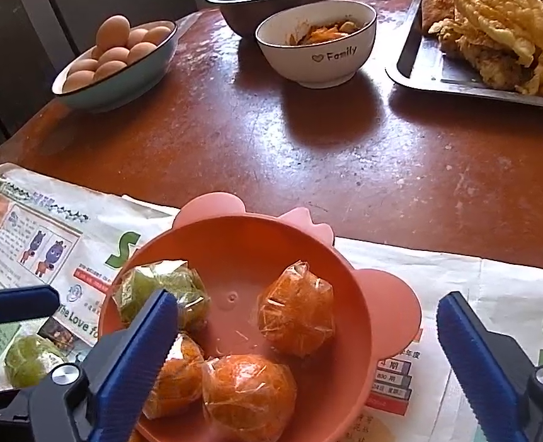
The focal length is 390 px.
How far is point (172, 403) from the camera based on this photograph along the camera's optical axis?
16.1cm

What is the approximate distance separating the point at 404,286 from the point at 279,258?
0.244 ft

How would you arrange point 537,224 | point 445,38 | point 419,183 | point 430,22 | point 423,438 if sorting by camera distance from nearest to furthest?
point 423,438 → point 537,224 → point 419,183 → point 445,38 → point 430,22

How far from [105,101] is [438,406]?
0.442 metres

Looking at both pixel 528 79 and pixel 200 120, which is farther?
pixel 200 120

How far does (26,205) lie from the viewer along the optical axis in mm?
349

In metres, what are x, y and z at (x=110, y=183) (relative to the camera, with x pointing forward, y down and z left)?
(0.337, -0.033, 0.150)

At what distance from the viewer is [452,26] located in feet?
0.943

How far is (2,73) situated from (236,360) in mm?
1099

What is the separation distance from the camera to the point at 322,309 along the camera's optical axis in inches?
6.66

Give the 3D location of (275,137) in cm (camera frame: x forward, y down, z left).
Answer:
(31.7, -7.0, -0.3)

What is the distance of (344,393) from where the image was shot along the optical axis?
15.6 cm

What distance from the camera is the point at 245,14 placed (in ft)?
1.308

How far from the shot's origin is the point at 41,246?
11.83 inches

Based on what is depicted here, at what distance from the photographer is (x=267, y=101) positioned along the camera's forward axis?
0.357m

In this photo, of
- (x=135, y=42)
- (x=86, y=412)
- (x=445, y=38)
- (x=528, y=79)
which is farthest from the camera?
(x=135, y=42)

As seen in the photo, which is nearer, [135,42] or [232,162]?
[232,162]

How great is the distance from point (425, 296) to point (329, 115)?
0.184m

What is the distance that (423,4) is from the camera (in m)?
0.377

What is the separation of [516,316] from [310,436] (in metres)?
0.118

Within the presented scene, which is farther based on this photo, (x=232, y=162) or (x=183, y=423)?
(x=232, y=162)

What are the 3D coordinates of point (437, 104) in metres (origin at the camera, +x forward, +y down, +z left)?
(0.292, -0.097, -0.138)

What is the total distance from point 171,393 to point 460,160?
234mm
